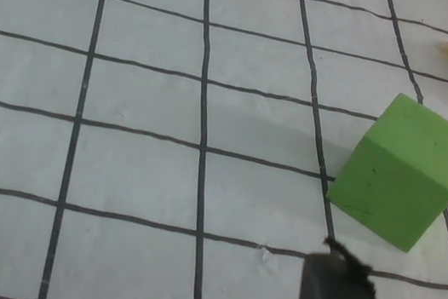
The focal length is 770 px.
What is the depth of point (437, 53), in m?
0.382
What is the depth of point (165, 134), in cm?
29.7
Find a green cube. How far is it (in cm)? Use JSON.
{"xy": [409, 167], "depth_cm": 26.3}
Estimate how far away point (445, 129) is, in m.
0.279
